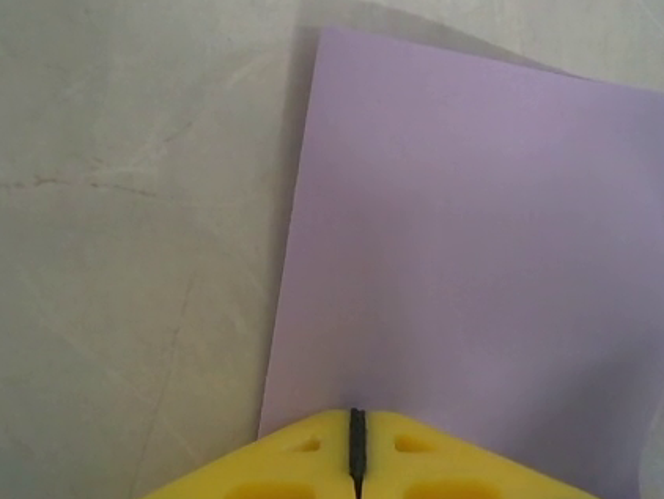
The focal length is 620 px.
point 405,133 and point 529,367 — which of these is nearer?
point 405,133

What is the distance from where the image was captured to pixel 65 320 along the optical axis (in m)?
0.071

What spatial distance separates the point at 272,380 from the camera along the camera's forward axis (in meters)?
0.087

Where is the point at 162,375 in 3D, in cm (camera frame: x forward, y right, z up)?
(7.9, -2.1, -1.6)

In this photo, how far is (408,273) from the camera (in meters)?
0.093

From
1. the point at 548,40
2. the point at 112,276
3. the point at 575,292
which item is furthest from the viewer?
the point at 575,292

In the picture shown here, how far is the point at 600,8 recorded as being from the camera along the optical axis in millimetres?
97

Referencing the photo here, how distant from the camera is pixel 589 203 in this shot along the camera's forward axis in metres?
0.109

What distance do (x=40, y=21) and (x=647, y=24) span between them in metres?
0.096

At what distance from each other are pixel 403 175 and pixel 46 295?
0.048 m

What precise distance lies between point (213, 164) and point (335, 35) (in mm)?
22

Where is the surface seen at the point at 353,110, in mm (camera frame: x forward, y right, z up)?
(80, 3, 18)

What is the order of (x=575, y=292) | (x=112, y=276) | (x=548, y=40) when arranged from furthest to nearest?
(x=575, y=292)
(x=548, y=40)
(x=112, y=276)

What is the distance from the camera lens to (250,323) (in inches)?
3.24

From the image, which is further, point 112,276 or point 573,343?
point 573,343

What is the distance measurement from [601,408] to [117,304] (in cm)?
10.2

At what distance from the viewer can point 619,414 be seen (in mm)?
133

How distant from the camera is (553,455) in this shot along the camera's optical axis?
12.5 centimetres

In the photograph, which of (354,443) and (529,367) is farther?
(529,367)

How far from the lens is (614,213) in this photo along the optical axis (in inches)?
4.45

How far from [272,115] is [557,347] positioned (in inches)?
2.87

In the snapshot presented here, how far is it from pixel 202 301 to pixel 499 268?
0.050 meters

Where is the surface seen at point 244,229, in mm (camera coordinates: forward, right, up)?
(78, -11, 3)
